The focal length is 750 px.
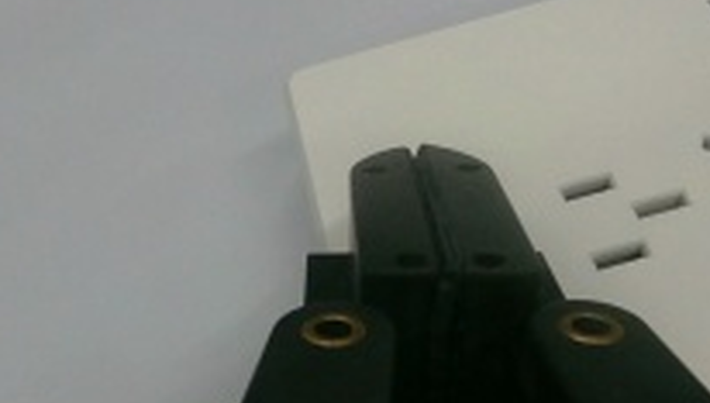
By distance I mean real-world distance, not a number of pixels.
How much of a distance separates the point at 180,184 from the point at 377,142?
5.4 cm

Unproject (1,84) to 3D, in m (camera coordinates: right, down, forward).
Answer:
(-0.091, -0.030, 0.194)

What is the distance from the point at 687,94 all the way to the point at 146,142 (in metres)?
0.115

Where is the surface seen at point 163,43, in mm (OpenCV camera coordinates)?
(-48, -40, 193)

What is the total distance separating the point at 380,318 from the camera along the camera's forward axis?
7.7 cm

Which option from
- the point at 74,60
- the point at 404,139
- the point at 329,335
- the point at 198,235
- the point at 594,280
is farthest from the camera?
the point at 74,60

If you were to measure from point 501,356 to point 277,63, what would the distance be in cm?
11.7

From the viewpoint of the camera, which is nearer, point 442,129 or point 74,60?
point 442,129

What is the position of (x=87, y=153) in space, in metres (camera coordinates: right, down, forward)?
(-0.062, -0.011, 0.176)

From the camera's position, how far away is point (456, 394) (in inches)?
3.31

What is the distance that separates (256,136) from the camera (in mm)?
170

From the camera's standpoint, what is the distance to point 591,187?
0.121 metres

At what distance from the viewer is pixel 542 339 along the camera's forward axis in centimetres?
7.4

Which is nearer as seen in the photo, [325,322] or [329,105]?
[325,322]

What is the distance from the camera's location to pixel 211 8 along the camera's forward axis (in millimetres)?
197

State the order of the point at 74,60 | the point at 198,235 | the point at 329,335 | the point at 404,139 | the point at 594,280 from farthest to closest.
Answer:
the point at 74,60
the point at 198,235
the point at 404,139
the point at 594,280
the point at 329,335

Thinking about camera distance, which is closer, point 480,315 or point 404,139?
point 480,315

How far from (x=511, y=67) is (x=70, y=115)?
0.354 feet

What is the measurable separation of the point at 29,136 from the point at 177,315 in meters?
0.068

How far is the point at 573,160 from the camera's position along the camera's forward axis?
0.405ft

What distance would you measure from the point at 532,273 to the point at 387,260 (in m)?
0.016

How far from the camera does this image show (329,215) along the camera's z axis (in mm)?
115

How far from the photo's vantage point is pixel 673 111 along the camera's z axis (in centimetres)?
12.6
